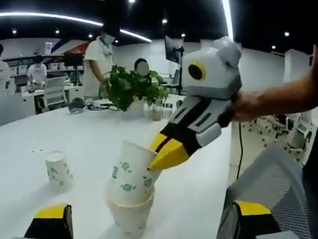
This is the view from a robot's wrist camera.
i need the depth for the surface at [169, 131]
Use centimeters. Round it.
21 centimeters
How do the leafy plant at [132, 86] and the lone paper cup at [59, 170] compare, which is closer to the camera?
the lone paper cup
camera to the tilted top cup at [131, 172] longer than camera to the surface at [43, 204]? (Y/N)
N
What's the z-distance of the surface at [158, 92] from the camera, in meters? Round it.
0.86 meters
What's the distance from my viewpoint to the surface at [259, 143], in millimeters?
2757 millimeters
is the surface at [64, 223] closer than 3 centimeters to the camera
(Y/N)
N
